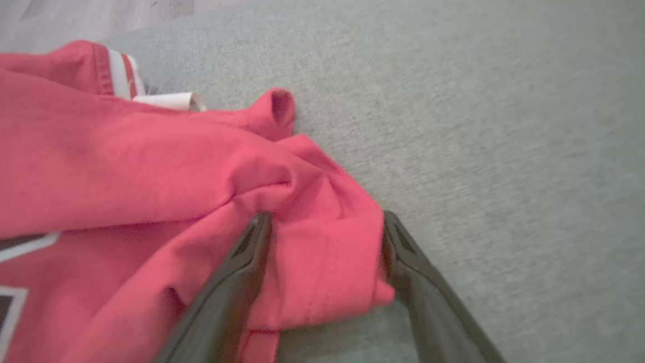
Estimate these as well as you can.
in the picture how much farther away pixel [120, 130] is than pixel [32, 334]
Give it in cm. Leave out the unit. 3.6
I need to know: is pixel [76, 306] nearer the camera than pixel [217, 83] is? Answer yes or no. Yes
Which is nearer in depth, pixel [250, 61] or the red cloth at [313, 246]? red cloth at [313, 246]
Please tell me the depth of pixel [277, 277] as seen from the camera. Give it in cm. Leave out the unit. 9.1
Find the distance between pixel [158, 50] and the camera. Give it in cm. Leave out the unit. 19.3
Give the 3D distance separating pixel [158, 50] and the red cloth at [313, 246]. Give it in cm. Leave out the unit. 18.9
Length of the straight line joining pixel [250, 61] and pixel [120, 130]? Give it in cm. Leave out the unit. 9.2
